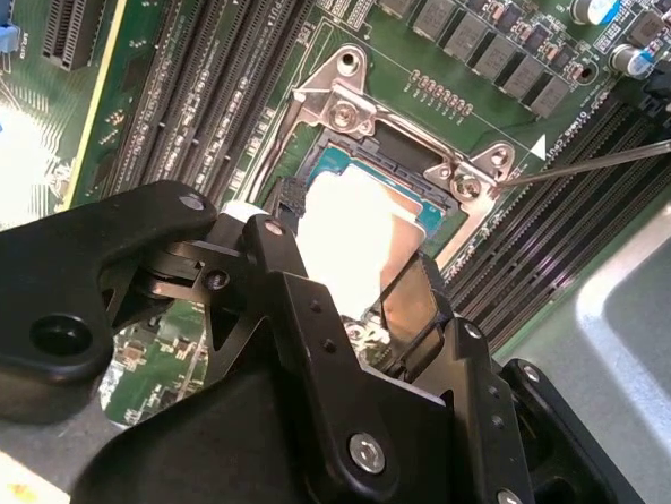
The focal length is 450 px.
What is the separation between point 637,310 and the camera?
15.2 centimetres

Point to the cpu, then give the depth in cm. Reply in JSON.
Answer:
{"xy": [354, 223], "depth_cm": 14.3}

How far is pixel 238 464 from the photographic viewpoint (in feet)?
0.20

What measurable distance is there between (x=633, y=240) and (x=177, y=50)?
6.43 inches

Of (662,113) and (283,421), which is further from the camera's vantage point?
(662,113)

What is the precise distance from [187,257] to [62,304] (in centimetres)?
3.8

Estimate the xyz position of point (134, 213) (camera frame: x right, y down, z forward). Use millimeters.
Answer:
(-40, -8, 89)

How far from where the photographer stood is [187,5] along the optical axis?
0.12 meters

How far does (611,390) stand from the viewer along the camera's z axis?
0.478 feet

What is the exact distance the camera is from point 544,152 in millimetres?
142

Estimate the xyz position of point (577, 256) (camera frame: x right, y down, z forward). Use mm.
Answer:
(89, 2, 163)

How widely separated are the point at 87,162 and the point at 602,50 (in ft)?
0.47

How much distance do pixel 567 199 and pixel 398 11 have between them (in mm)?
84

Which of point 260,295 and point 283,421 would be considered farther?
point 260,295

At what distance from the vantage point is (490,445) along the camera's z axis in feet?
0.26

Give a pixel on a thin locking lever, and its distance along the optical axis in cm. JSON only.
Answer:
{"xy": [609, 160], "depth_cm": 10.8}

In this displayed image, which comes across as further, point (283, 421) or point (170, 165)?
point (170, 165)

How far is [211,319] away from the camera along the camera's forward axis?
11.0 centimetres

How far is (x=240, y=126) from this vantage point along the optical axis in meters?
0.13
